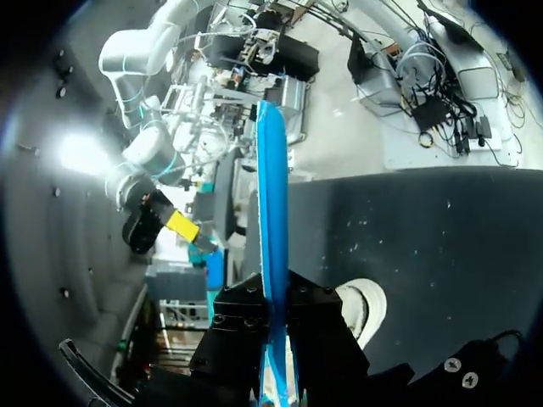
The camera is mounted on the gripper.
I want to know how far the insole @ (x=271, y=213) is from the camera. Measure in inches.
2.9 in

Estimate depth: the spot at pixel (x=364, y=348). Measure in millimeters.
180 mm

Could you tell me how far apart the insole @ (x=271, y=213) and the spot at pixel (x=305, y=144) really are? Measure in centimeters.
179.3 cm

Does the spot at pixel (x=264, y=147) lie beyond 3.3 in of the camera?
no

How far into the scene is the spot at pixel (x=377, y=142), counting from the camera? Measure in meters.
0.936 m

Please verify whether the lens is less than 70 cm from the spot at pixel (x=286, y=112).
no

